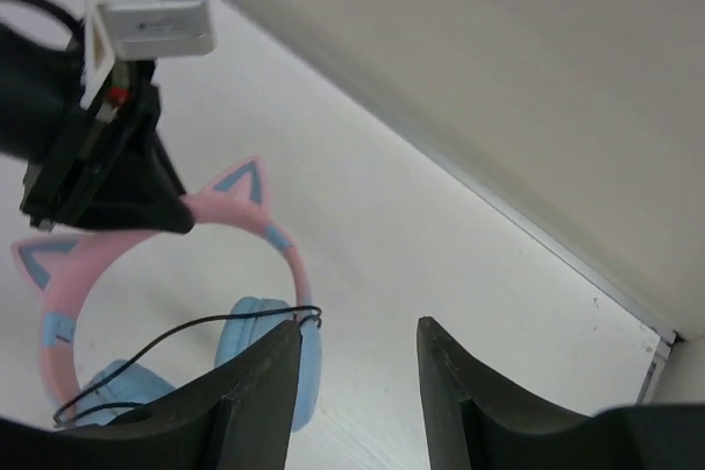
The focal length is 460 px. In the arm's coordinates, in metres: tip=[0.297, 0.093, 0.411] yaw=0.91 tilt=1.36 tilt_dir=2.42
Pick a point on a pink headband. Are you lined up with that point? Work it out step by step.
Pink headband: at (63, 265)
Going straight down, the gripper lands at: (280, 450)
Gap right in the picture ≈ -0.159 m
Gap up in the picture ≈ 0.085 m
Picture right, in the arm's axes = (cos(yaw), sin(yaw)) = (cos(0.91), sin(0.91)) = (0.614, 0.790)
Picture up, in the arm's axes = (-sin(yaw), cos(yaw)) = (-0.790, 0.614)
Move = gap right × picture right + gap up × picture up = -0.159 × (0.614, 0.790) + 0.085 × (-0.790, 0.614) = (-0.165, -0.073) m
New position = tip + move = (0.297, 0.093) + (-0.165, -0.073) = (0.132, 0.020) m
Distance to move = √((-0.165)² + (-0.073)²) = 0.180 m
Lined up (within 0.02 m)? 0.180 ≥ 0.02, so no
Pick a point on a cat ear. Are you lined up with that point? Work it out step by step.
Cat ear: at (244, 180)
Going straight down, the gripper lands at: (280, 450)
Gap right in the picture ≈ -0.053 m
Gap up in the picture ≈ 0.151 m
Picture right, in the arm's axes = (cos(yaw), sin(yaw)) = (cos(0.91), sin(0.91)) = (0.614, 0.790)
Picture up, in the arm's axes = (-sin(yaw), cos(yaw)) = (-0.790, 0.614)
Move = gap right × picture right + gap up × picture up = -0.053 × (0.614, 0.790) + 0.151 × (-0.790, 0.614) = (-0.152, 0.051) m
New position = tip + move = (0.297, 0.093) + (-0.152, 0.051) = (0.145, 0.144) m
Distance to move = √((-0.152)² + 0.051²) = 0.160 m
Lined up (within 0.02 m)? 0.160 ≥ 0.02, so no
